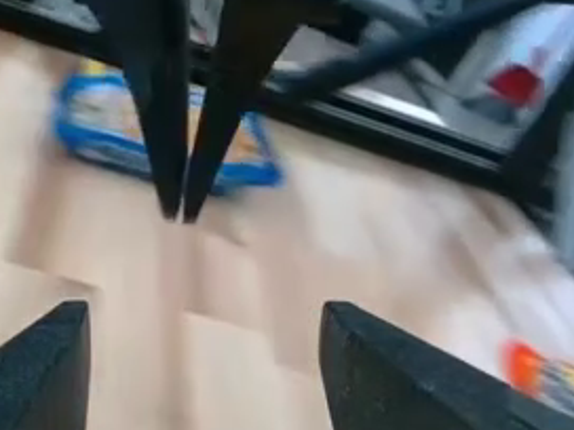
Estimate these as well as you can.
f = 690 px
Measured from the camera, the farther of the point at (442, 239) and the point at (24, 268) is the point at (442, 239).
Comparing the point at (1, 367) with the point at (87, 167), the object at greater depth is the point at (87, 167).
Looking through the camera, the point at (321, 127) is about 59.0 centimetres away.
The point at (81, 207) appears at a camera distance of 35.0 centimetres.
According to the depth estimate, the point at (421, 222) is 52.9 centimetres from the camera.
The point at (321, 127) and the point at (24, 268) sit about 34.6 centimetres from each other.
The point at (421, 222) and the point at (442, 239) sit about 2.0 centimetres from each other.
